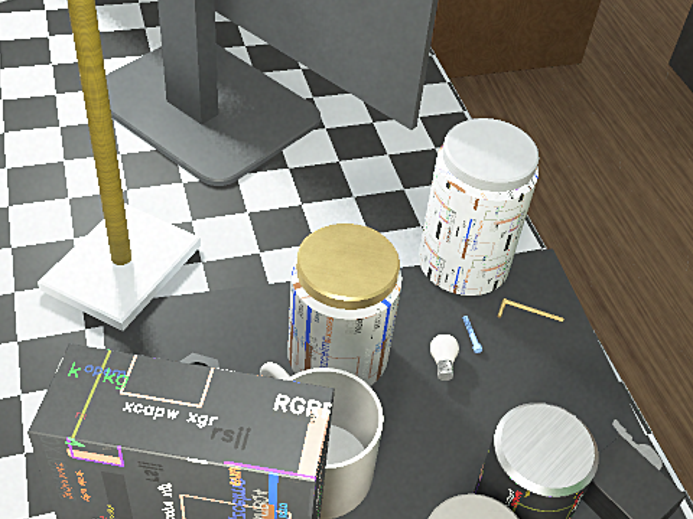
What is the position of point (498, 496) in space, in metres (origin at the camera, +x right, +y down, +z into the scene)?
(0.108, 0.167, 0.644)

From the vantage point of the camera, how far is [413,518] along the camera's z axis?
0.710 m

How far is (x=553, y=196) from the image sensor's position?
185.2 cm

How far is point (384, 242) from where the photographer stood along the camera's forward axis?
2.377 ft

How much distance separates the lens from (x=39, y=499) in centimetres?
70.4

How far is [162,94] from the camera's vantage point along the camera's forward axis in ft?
3.334

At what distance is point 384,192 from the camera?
953 mm

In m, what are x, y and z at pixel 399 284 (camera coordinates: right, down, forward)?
(0.042, 0.020, 0.721)

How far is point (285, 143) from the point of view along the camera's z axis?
979 millimetres

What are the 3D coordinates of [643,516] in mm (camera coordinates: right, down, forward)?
(225, 196, 688)

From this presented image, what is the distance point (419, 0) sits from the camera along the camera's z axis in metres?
0.717

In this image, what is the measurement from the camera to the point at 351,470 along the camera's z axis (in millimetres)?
658
